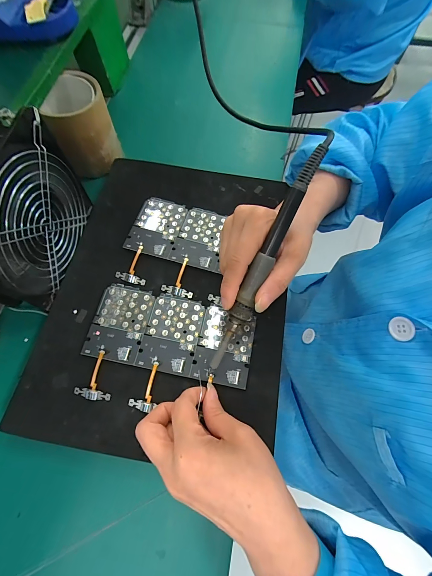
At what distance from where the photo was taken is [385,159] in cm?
29.8

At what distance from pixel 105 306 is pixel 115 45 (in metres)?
0.439

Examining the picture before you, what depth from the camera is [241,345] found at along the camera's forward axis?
0.909 ft

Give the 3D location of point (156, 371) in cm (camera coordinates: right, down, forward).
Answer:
(-5.8, 8.3, 26.5)

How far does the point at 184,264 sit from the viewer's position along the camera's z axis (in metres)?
0.311

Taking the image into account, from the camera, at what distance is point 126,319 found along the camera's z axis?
284mm

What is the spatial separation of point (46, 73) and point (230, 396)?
40.9 centimetres

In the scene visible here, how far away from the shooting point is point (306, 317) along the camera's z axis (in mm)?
380

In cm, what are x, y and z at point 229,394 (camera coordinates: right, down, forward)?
(1.3, 10.3, 25.9)

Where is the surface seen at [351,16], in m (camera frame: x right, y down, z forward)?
(0.288, -0.576, 0.601)

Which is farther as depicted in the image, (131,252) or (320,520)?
(131,252)

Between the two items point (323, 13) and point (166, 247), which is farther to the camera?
point (323, 13)

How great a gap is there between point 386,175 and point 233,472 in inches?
12.85

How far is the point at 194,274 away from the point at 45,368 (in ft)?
0.585

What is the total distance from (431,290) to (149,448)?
0.242m

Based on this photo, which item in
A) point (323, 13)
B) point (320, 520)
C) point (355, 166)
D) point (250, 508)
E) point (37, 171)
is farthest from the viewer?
point (323, 13)

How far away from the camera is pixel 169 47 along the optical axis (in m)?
0.509

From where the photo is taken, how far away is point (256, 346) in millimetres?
282

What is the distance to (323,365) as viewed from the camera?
0.996 ft

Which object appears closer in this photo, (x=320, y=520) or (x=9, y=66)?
(x=320, y=520)

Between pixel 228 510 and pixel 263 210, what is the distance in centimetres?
21.6

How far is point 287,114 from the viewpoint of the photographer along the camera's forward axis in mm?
898

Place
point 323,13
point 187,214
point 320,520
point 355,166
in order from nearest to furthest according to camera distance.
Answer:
1. point 320,520
2. point 355,166
3. point 187,214
4. point 323,13
